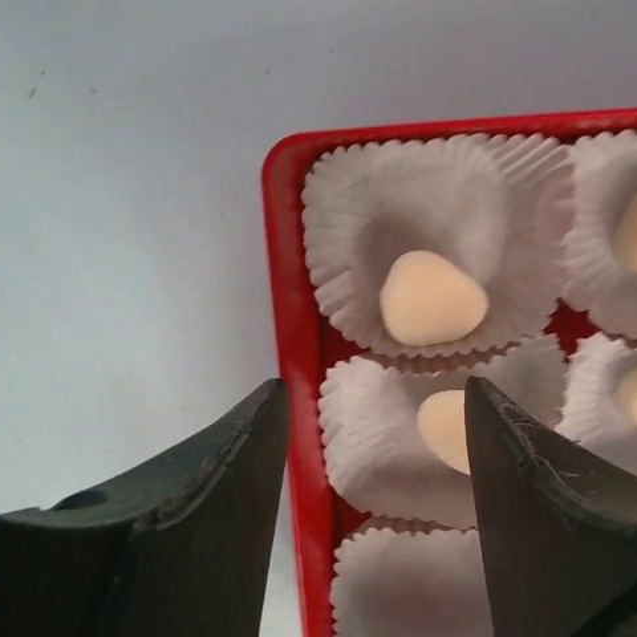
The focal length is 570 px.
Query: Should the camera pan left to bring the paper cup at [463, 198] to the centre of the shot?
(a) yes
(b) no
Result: b
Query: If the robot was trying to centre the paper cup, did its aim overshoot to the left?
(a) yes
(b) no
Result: a
